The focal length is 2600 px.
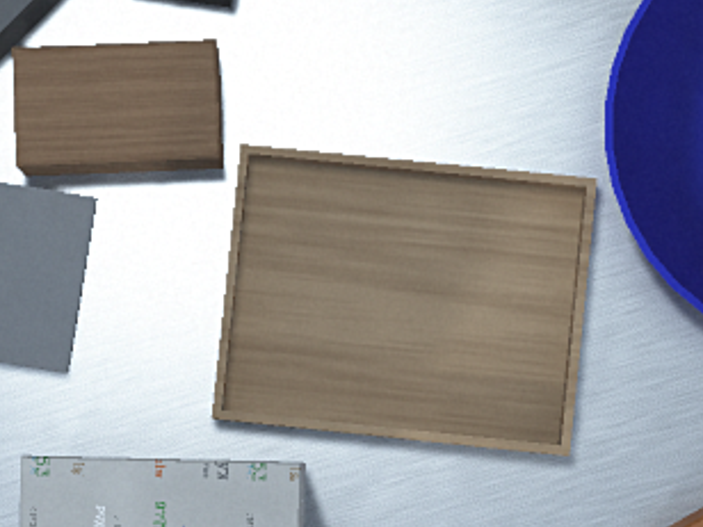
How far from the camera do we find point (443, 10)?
102.9cm

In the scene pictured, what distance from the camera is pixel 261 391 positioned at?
101.3 centimetres

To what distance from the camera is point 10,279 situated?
1010 mm

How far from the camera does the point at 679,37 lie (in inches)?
39.85

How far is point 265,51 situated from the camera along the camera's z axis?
1027 millimetres

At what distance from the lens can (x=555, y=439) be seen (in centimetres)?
101.3

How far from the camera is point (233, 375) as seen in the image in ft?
3.32
